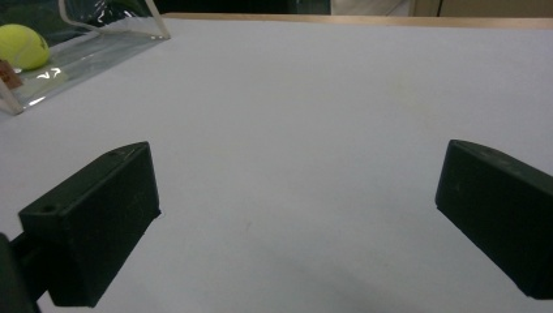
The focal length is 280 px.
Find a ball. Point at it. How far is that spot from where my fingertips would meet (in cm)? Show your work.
Where the fingertips would meet: at (298, 178), depth ~ 11.2 cm
Ball: at (21, 44), depth ~ 44.6 cm
Forward = object depth - fingertip depth = 44.6 - 11.2 = 33.4 cm
Right of the fingertips ~ -41.1 cm
Down from the fingertips ~ -18.6 cm
Straight-line distance = sqrt(forward**2 + right**2 + down**2) = sqrt(33.4**2 + (-41.1)**2 + (-18.6)**2) = 56.1 cm
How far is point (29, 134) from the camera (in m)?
0.299
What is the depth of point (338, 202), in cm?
17.3
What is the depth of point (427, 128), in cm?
20.8
